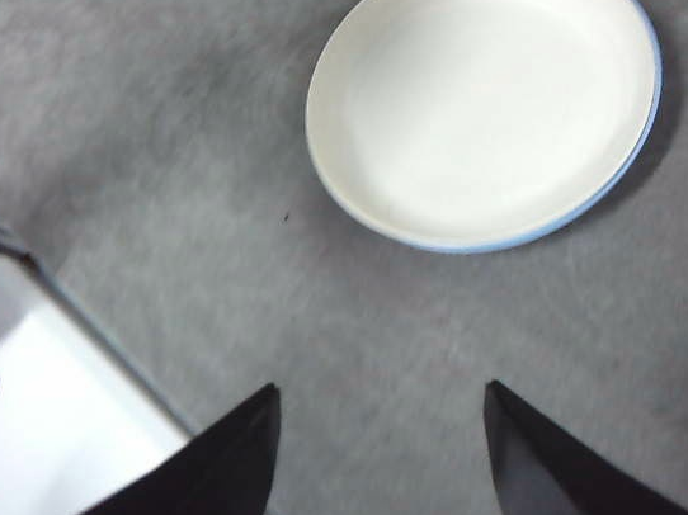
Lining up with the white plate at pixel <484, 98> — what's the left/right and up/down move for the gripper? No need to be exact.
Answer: Centering the claw on the white plate means moving it 7 centimetres right and 4 centimetres up.
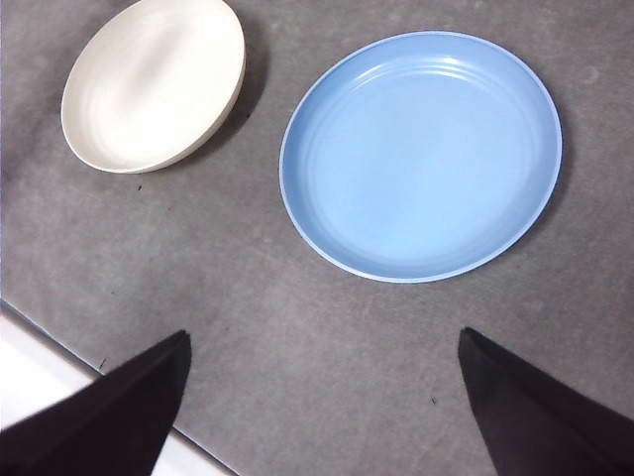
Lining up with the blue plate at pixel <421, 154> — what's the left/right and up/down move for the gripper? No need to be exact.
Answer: Centering the claw on the blue plate at pixel <421, 154> means moving it 7 centimetres right and 1 centimetre up.
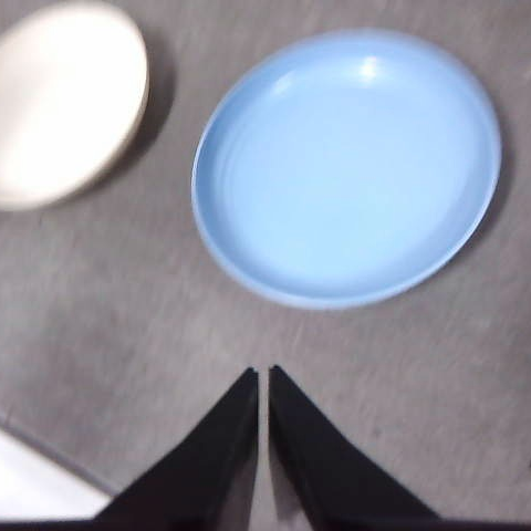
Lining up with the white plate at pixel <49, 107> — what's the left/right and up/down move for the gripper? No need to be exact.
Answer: Centering the claw on the white plate at pixel <49, 107> means moving it 19 centimetres left and 4 centimetres up.
